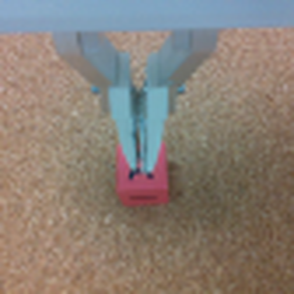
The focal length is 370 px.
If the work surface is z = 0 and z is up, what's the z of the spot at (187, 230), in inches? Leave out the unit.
0
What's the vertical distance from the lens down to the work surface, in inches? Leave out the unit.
10
